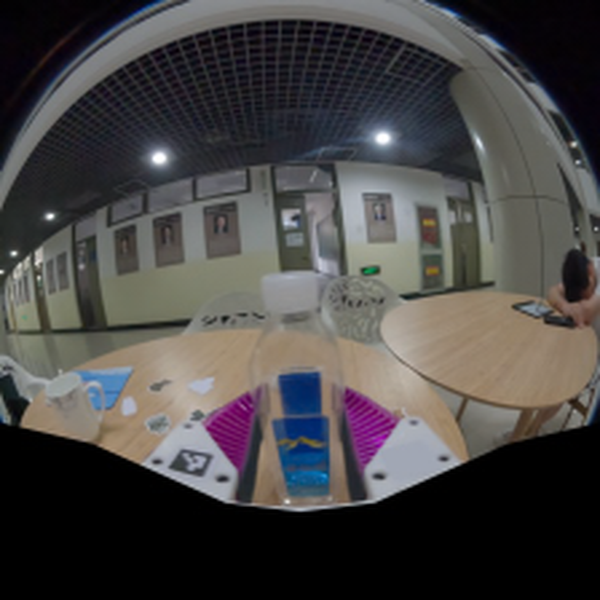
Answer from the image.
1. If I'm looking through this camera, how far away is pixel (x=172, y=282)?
About 3.87 m.
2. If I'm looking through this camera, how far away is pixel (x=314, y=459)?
About 0.16 m.
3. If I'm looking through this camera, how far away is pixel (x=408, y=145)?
About 2.73 m.
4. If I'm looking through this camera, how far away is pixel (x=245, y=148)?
About 2.71 m.
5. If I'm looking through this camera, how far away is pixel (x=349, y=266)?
About 4.09 m.
